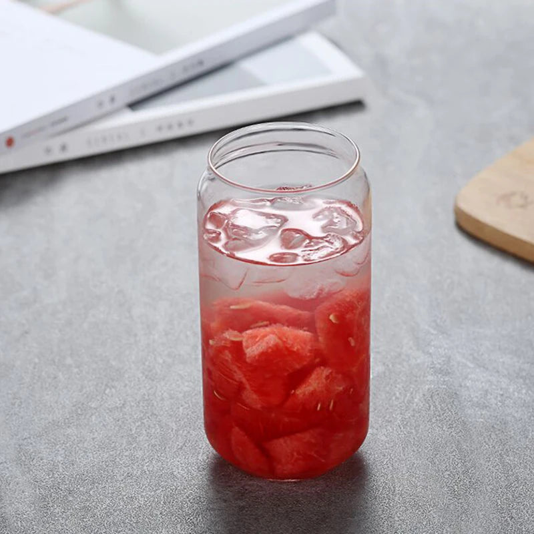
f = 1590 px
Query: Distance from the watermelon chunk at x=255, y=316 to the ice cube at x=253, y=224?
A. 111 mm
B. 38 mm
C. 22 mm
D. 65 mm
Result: B
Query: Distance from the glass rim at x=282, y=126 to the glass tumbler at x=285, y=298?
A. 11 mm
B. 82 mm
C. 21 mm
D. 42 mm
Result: B
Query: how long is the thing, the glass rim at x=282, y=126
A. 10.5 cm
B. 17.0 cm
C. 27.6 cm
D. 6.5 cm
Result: D
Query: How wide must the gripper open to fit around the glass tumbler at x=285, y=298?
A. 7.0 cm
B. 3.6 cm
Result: A
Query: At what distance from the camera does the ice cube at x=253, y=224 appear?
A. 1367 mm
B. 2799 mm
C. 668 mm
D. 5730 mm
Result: C
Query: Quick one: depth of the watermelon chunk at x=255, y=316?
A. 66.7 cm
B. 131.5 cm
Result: A
